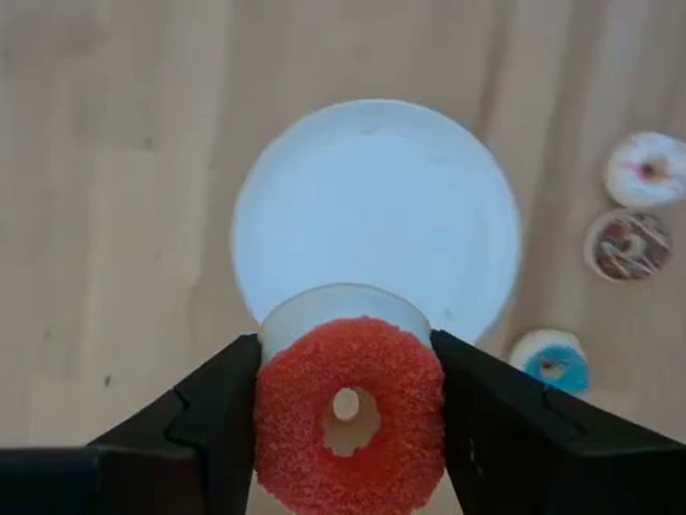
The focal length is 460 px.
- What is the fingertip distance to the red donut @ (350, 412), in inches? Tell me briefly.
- Measured at the fingertips, my distance to the red donut @ (350, 412) is 0.8 inches.
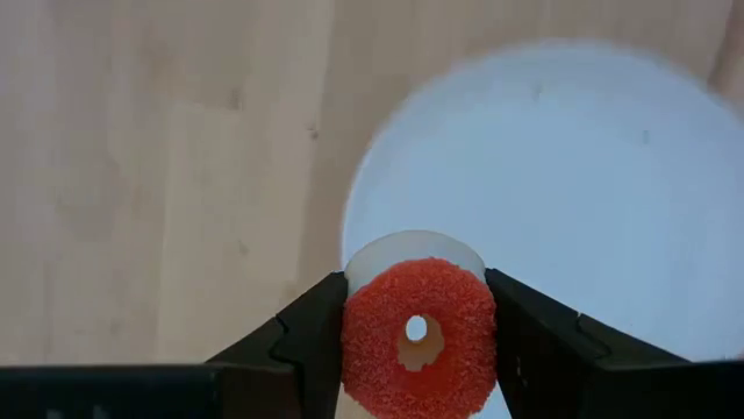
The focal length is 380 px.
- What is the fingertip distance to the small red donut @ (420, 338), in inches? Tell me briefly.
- Measured at the fingertips, my distance to the small red donut @ (420, 338) is 0.9 inches.
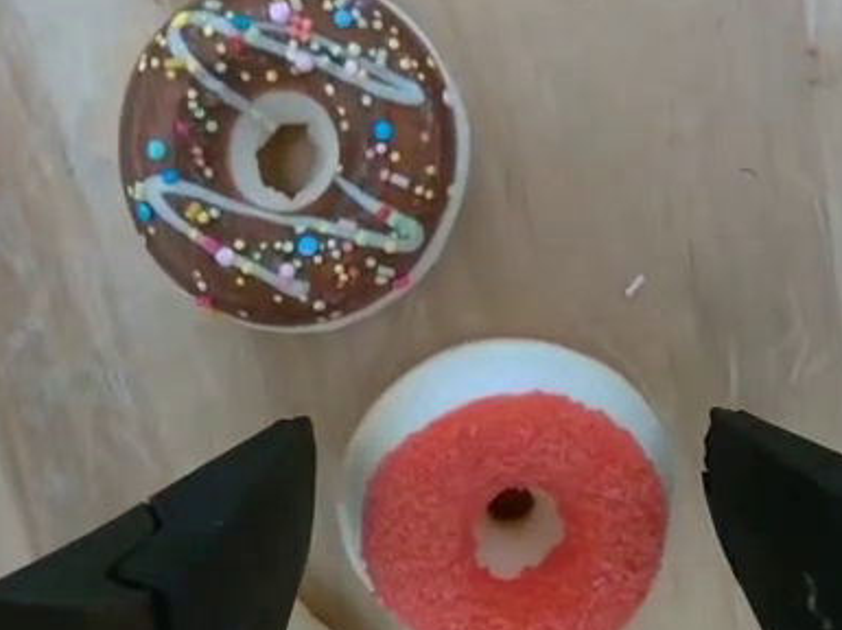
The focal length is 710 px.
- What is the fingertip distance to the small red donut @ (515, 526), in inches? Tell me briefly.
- Measured at the fingertips, my distance to the small red donut @ (515, 526) is 0.6 inches.
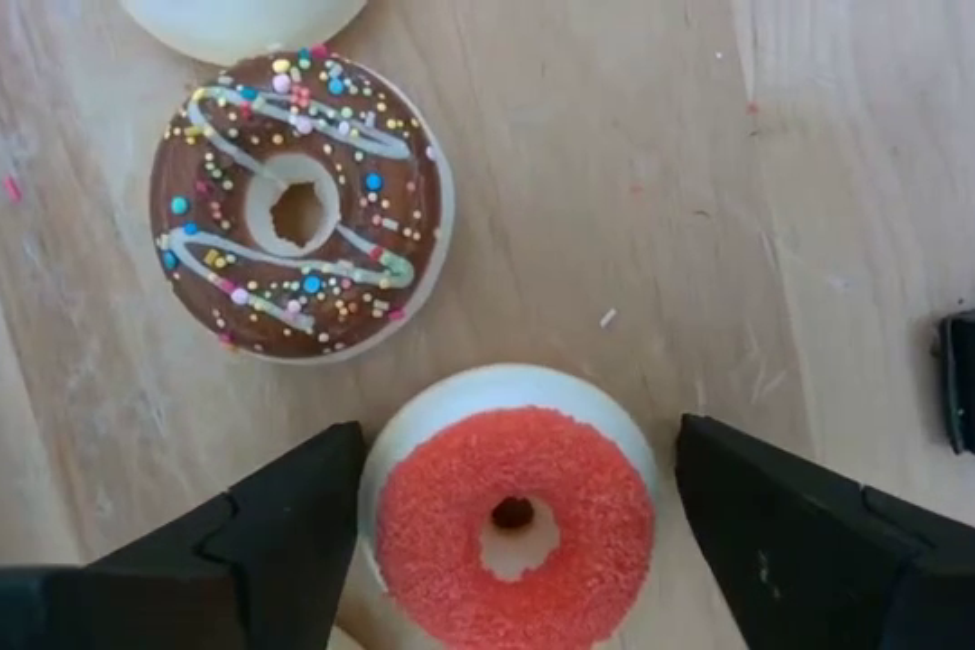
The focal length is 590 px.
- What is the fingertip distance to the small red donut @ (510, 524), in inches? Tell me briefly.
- Measured at the fingertips, my distance to the small red donut @ (510, 524) is 0.8 inches.
